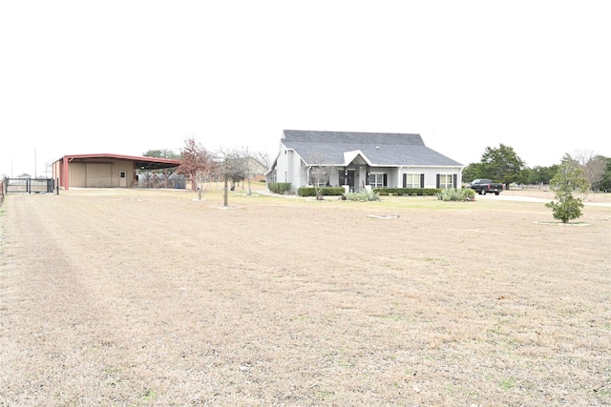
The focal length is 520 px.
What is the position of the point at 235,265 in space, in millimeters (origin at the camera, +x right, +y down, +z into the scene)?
(-1169, 1034, 8594)

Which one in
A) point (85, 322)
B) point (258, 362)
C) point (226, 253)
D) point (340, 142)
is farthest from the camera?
point (340, 142)

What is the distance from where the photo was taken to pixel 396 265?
8672 mm

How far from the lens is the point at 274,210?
23516 mm

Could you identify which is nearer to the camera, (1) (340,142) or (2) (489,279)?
(2) (489,279)

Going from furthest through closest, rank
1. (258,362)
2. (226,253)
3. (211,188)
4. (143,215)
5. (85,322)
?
1. (211,188)
2. (143,215)
3. (226,253)
4. (85,322)
5. (258,362)

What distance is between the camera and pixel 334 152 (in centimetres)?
4419

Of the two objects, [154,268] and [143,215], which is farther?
[143,215]

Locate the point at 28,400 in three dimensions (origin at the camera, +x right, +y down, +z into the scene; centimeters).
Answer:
(-189, 135, 352)

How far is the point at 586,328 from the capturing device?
5105mm

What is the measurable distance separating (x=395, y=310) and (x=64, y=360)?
336cm

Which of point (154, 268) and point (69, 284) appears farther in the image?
point (154, 268)

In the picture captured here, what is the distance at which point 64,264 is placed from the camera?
28.0 ft

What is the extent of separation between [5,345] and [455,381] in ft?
12.6

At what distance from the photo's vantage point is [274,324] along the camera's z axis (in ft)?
17.0

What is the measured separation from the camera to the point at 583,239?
12.5 metres

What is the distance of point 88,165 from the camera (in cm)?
5050

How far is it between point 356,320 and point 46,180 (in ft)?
131

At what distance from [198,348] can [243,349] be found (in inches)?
15.9

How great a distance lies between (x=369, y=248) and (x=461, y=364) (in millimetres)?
6624

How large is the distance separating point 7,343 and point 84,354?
853mm

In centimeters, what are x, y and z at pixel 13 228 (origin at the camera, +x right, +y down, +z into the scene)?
(-803, 68, 1420)

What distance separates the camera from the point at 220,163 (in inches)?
1778
